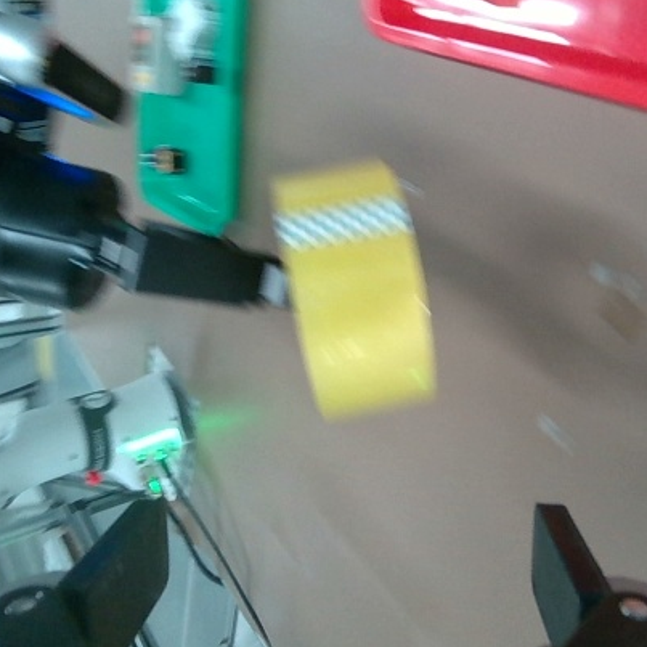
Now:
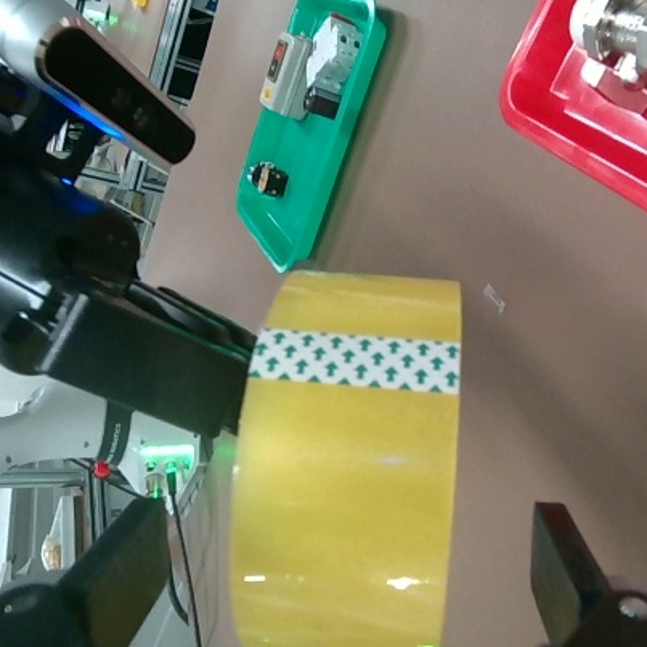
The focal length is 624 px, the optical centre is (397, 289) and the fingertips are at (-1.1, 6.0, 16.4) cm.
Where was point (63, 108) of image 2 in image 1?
[45, 106]
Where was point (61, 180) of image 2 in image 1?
[54, 158]
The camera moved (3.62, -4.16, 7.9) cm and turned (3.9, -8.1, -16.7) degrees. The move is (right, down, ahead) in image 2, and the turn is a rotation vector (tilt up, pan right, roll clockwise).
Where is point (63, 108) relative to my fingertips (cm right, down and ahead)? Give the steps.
Same point in image 1: (45, 106)
Lens distortion: small
Corrected for the turn = (45, 106) rotated by (-3.9, 8.1, 16.7) degrees = (213, 87)
Parallax in x = 213 − 63 = 150 px
Pixels from centre = 213 − 397 = -184 px
Depth = (focal length × move right − pixels from centre × move ahead) ÷ parallax = (624 × 3.62 − (-184) × 7.9) ÷ 150 = (2258.88 − (-1453.6)) ÷ 150 = 3712.48 ÷ 150 = 24.7 cm
Right of the camera ≈ -13.4 cm
Down from the camera ≈ -7.3 cm
From the fingertips = (right, down, depth) − fingertips = (-13.4, -7.3, 24.7) − (-1.1, 6.0, 16.4) = (-12.3, -13.3, 8.3) cm
Between the fingers? no
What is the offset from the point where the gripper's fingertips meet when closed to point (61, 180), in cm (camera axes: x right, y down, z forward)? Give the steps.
Same point in image 1: (54, 158)
Lens distortion: small
Corrected for the turn = (54, 158) rotated by (-3.9, 8.1, 16.7) degrees = (206, 134)
Parallax in x = 206 − 61 = 145 px
Pixels from centre = 206 − 397 = -191 px
Depth = (focal length × move right − pixels from centre × move ahead) ÷ parallax = (624 × 3.62 − (-191) × 7.9) ÷ 145 = (2258.88 − (-1508.9)) ÷ 145 = 3767.78 ÷ 145 = 26.0 cm
Right of the camera = (x − centre x) × depth ÷ focal length = (61 − 397) × 26.0 ÷ 624 = -14.0 cm
Down from the camera = (y − centre y) × depth ÷ focal length = (180 − 289) × 26.0 ÷ 624 = -4.5 cm
From the fingertips = (right, down, depth) − fingertips = (-14.0, -4.5, 26.0) − (-1.1, 6.0, 16.4) = (-12.9, -10.5, 9.6) cm
Between the fingers? no
